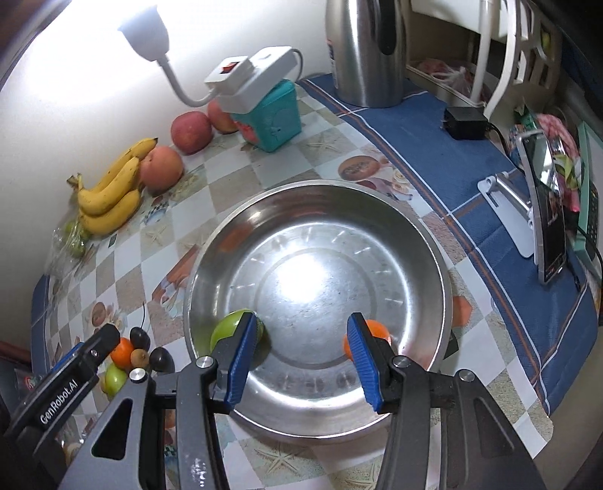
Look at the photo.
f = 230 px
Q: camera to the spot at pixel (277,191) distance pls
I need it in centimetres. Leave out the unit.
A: 22.6
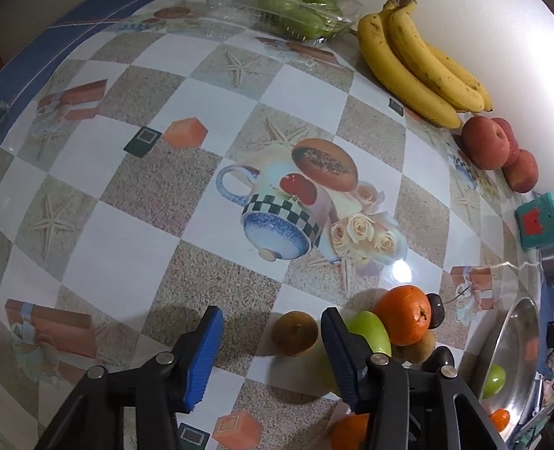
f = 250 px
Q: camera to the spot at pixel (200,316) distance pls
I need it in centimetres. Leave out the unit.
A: 12.8
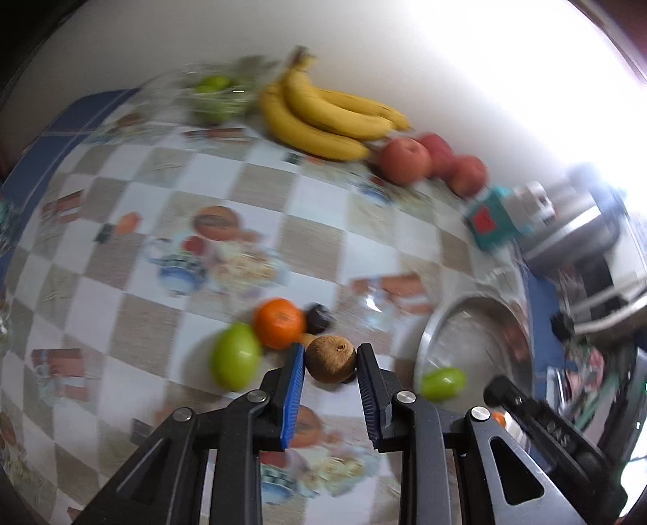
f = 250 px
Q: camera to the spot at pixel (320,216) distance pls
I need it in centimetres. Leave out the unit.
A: 26.3
